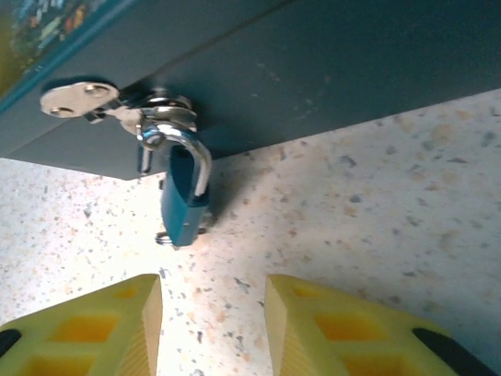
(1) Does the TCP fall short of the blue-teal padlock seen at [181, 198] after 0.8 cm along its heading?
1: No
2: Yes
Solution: 2
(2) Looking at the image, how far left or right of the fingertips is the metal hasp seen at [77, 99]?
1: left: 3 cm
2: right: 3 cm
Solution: 1
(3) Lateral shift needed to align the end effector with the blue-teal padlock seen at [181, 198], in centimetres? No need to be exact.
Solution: Left: 1 cm
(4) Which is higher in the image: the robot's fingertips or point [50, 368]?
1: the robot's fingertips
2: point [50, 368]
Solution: 1
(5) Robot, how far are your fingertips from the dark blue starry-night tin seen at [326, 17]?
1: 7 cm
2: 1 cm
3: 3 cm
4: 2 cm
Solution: 1
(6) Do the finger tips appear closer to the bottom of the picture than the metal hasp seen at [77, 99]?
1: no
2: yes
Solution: 2
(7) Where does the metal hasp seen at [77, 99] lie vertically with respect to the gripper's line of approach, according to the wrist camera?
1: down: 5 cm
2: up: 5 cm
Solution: 2
